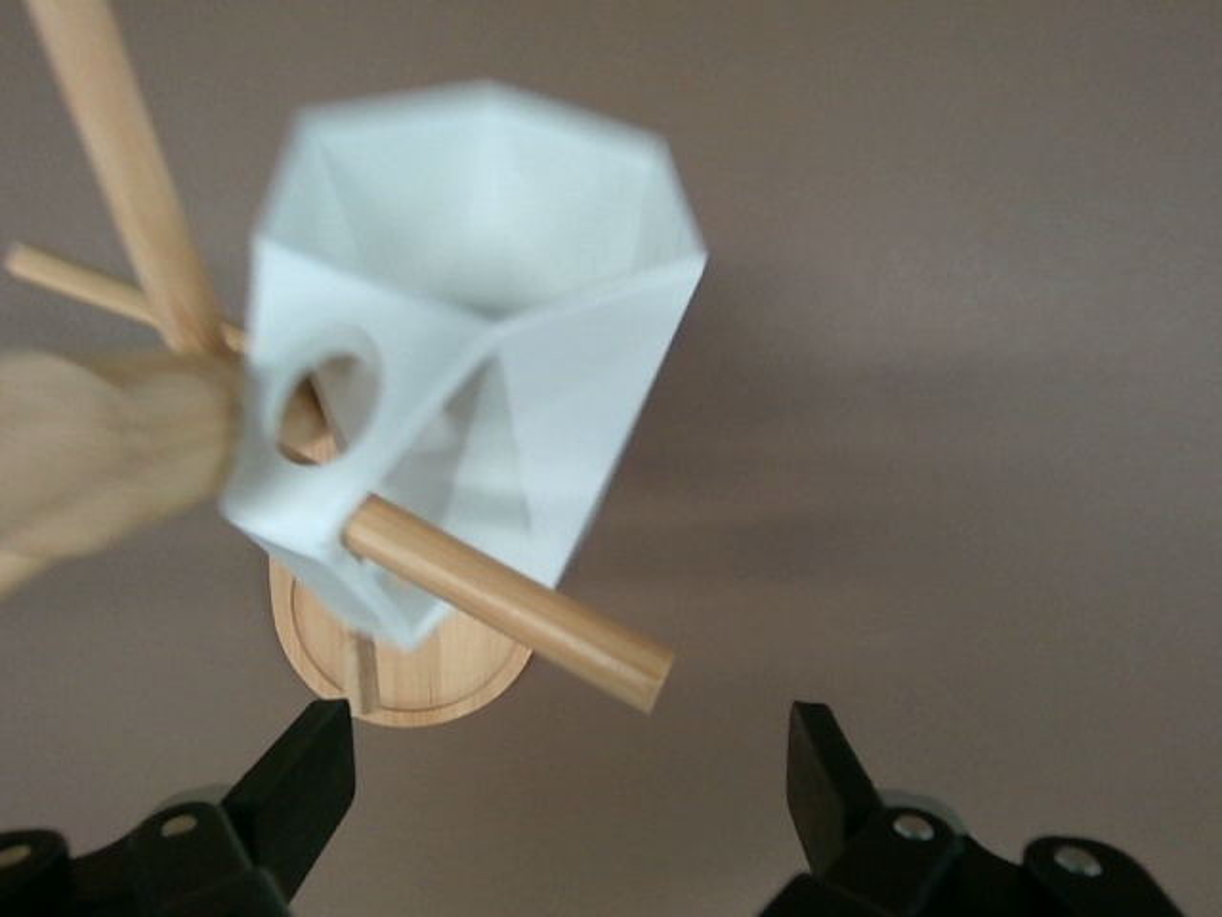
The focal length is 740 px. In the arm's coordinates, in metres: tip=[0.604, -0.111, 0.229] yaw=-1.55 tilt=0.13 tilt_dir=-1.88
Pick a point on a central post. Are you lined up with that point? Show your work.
Central post: pixel (115, 440)
Where the gripper would land: (544, 527)
Offset right in the picture ~ -0.058 m
Offset up in the picture ~ 0.075 m
Picture right, in the arm's axes = (cos(yaw), sin(yaw)) = (cos(-1.55), sin(-1.55)) = (0.021, -1.000)
Picture up, in the arm's axes = (-sin(yaw), cos(yaw)) = (1.000, 0.021)
Move = offset right * picture right + offset up * picture up = -0.058 * (0.021, -1.000) + 0.075 * (1.000, 0.021) = (0.074, 0.060) m
Target = tip + move = (0.604, -0.111) + (0.074, 0.060) = (0.678, -0.051) m
Distance to move = sqrt(0.074**2 + 0.060**2) = 0.095 m
Lined up (within 0.02 m)? 0.095 >= 0.02, so no
